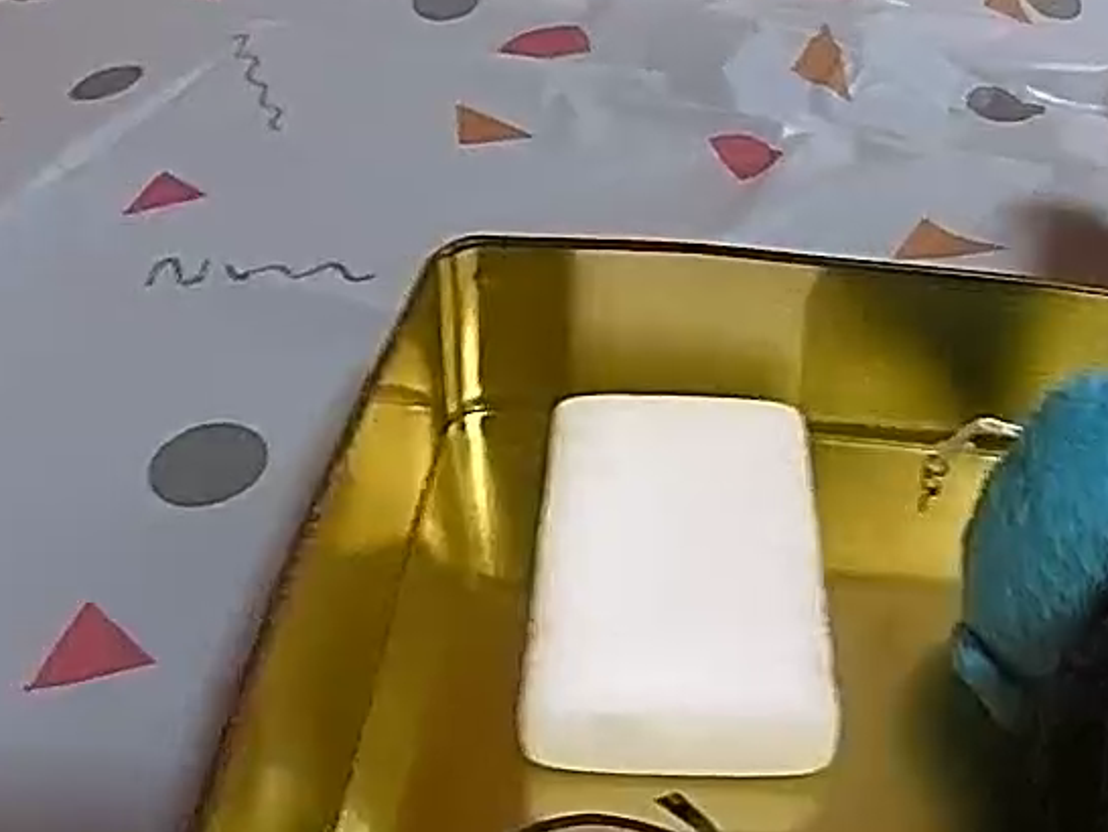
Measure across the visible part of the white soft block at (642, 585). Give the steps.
Real size ≈ 5.8 cm
Edge pixels: (535, 583), (825, 590)
Size in pixels = √((825 − 535)² + (590 − 583)²) = 290 px
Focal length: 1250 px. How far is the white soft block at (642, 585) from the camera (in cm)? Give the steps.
Depth = focal length × real size / size in pixels = 1250 × 5.8 / 290 = 25.0 cm
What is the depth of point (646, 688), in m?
0.228
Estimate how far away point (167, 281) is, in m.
0.364
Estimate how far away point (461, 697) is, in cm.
25.5
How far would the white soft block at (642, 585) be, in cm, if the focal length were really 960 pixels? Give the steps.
Depth = focal length × real size / size in pixels = 960 × 5.8 / 290 = 19.2 cm
